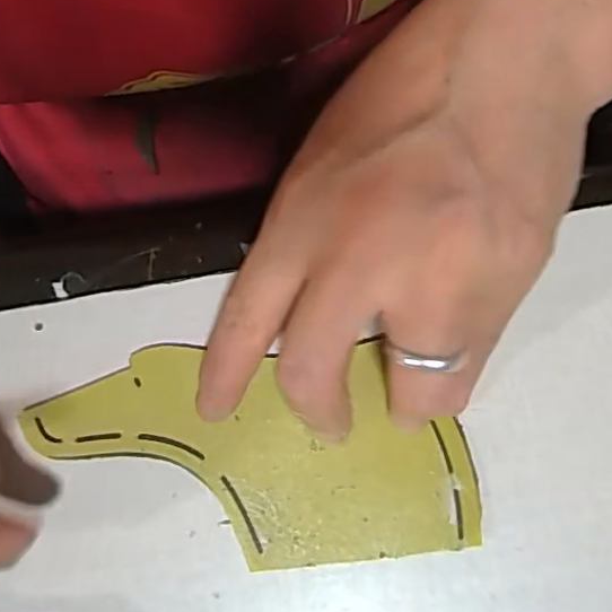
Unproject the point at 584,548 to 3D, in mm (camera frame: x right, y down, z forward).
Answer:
(93, 81, 225)

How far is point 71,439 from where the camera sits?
0.751 feet

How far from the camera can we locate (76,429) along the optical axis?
0.23 metres

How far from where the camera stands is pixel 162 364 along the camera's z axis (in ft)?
0.78

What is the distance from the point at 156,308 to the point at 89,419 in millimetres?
45

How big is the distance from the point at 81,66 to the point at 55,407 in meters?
0.11

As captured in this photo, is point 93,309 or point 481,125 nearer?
point 481,125

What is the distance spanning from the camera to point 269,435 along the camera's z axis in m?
0.23

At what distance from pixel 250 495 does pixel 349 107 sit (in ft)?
0.43

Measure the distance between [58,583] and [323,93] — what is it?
22.5cm

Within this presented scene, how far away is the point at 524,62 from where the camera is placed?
6.93 inches

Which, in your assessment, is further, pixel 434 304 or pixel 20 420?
pixel 20 420

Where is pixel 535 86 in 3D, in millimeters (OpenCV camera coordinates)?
(61, -58, 176)

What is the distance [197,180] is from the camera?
0.32 metres

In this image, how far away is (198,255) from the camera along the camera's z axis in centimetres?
25.1

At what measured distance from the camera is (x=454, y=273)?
6.74 inches

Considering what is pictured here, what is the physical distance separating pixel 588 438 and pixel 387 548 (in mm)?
80

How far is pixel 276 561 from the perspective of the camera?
22.3cm

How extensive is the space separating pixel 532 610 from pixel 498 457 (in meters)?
0.05

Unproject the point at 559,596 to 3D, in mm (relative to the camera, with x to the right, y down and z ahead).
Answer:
(84, 96, 223)

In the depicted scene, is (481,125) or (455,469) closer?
(481,125)
